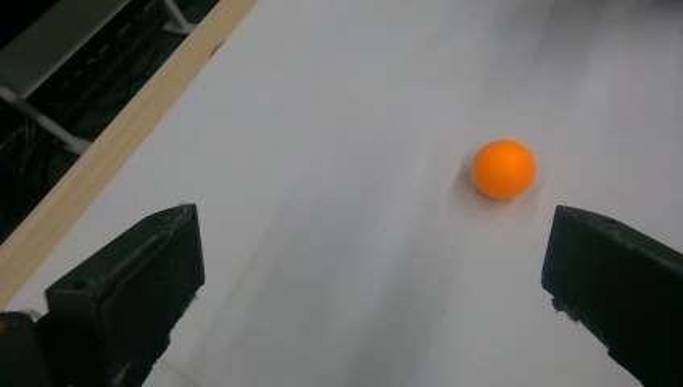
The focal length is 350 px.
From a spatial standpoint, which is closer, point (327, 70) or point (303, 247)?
point (303, 247)

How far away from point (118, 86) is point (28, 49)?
14.60 inches

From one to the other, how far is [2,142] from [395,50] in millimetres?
1881

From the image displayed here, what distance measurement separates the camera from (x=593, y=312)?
0.07 metres

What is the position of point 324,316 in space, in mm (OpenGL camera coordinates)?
(-12, -83, -237)

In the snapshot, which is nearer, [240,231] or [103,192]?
[240,231]

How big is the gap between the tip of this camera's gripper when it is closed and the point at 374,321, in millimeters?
139

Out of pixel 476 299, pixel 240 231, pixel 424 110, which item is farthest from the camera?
pixel 424 110

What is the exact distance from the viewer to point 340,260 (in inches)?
10.02

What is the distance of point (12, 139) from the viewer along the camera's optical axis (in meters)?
1.50

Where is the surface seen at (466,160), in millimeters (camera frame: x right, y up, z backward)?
(97, 26, -273)

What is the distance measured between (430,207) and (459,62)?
154mm

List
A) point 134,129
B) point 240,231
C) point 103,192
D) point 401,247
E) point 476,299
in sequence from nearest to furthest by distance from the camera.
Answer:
1. point 476,299
2. point 401,247
3. point 240,231
4. point 103,192
5. point 134,129

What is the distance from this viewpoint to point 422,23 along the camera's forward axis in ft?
1.19

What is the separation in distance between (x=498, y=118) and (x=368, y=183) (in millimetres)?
120

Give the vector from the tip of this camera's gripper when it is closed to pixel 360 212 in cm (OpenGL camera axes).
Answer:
(0.5, -0.7, -15.7)

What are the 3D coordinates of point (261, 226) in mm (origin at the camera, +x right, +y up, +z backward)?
(-65, -26, -283)

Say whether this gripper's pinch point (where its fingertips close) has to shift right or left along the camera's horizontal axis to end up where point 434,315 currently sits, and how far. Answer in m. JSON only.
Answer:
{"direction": "right", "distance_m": 0.050}

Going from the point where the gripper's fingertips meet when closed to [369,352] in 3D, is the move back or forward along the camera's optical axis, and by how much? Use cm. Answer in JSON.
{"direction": "forward", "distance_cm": 10.7}

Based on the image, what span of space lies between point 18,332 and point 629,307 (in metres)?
0.10

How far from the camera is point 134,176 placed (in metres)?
0.34

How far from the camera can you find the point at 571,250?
0.258 feet

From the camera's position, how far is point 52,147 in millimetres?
1485

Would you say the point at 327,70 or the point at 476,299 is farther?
the point at 327,70

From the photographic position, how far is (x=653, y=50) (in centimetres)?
28.5

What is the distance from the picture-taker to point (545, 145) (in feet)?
0.87

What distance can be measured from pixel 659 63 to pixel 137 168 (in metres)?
0.47
